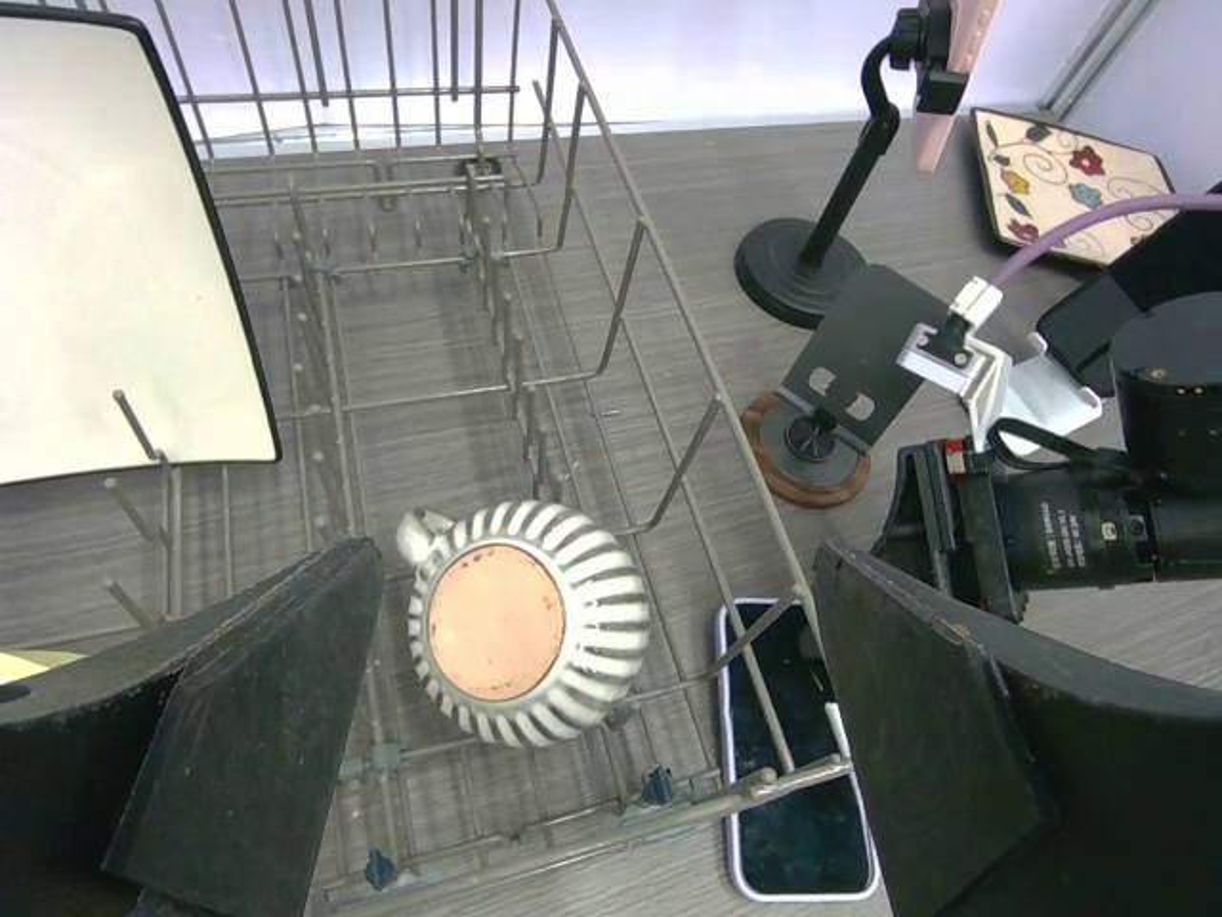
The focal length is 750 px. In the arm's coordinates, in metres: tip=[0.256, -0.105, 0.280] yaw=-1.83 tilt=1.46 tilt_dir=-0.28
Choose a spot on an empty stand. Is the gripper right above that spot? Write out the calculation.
Empty stand: at (841, 371)
Where the gripper would land: (528, 744)
Error right in the image ≈ 0.172 m
Error up in the image ≈ 0.220 m
Image right, in the arm's axes = (cos(yaw), sin(yaw)) = (cos(-1.83), sin(-1.83)) = (-0.256, -0.967)
Image up, in the arm's axes = (-sin(yaw), cos(yaw)) = (0.967, -0.256)
Move = error right · image right + error up · image up = 0.172 · (-0.256, -0.967) + 0.220 · (0.967, -0.256) = (0.169, -0.223) m
Goal = tip + move = (0.256, -0.105) + (0.169, -0.223) = (0.425, -0.328) m
Distance to move = √(0.169² + (-0.223)²) = 0.280 m
Lined up (within 0.02 m)? 0.280 ≥ 0.02, so no
